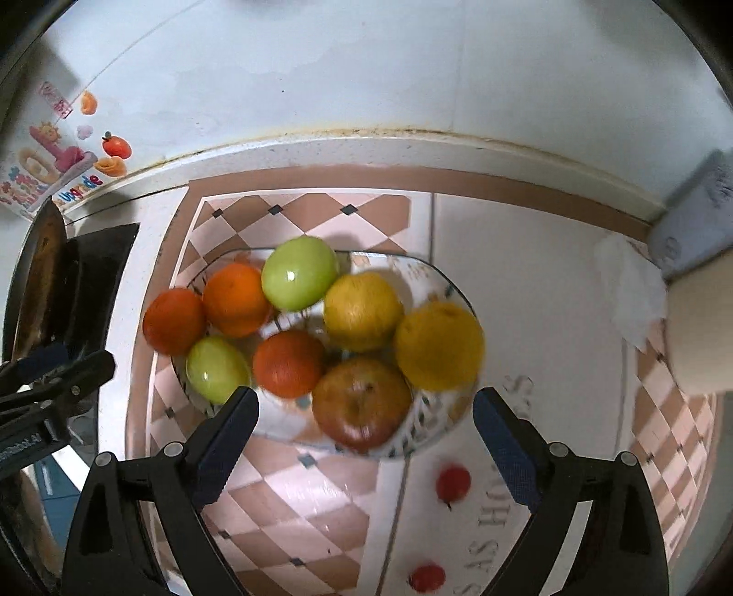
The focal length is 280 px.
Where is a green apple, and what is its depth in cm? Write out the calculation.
Position in the image: (298, 272)
Edges: (270, 301), (327, 244)
Size in the image = √((327 - 270)² + (301 - 244)²) = 81 px
Actual size ≈ 5.8 cm
Depth = focal length · actual size / size in the image = 280 · 5.8 / 81 = 20.0 cm
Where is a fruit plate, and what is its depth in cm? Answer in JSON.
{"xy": [286, 421], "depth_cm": 21.0}
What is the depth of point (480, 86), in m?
0.168
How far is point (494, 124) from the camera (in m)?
0.206
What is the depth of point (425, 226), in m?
0.256
